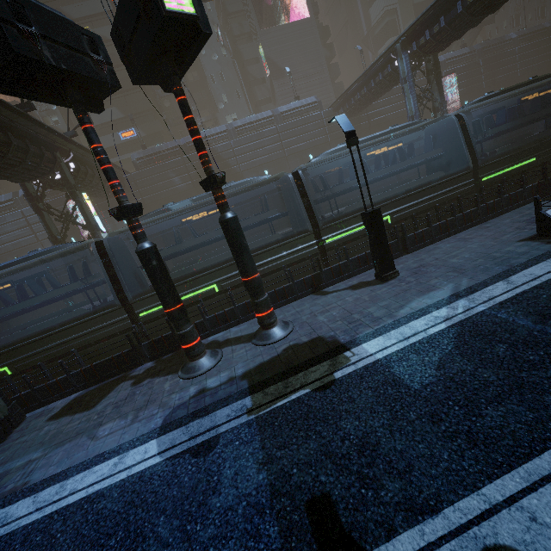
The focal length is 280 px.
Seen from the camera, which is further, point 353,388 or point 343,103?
point 343,103

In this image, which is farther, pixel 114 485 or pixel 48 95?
pixel 48 95

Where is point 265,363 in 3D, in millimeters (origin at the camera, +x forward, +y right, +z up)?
(7328, -263, -2347)

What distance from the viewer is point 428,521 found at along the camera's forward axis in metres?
3.12

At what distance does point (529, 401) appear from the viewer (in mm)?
4000

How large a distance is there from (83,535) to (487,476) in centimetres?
601

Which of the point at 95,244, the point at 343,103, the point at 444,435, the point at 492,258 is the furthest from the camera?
the point at 343,103

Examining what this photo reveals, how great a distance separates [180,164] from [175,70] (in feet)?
91.2

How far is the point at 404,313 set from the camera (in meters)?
7.30

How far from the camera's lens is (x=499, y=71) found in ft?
126

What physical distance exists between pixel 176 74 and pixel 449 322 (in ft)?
28.0

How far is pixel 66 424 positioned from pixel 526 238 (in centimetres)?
1529

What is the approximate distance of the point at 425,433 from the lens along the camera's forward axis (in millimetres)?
4086

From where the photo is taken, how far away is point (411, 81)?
2241cm

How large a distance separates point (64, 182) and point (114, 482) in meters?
20.4

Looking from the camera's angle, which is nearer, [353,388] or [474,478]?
[474,478]

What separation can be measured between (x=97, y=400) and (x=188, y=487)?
226 inches

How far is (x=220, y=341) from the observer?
9633mm

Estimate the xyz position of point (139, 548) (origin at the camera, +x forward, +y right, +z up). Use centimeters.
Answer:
(393, -193, -390)

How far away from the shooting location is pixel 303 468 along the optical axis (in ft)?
13.8

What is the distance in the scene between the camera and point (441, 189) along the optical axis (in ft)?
42.1

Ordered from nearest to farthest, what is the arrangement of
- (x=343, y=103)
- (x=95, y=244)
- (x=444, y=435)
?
(x=444, y=435)
(x=95, y=244)
(x=343, y=103)

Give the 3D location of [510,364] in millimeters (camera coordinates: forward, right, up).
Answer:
(4699, 4016, -1520)
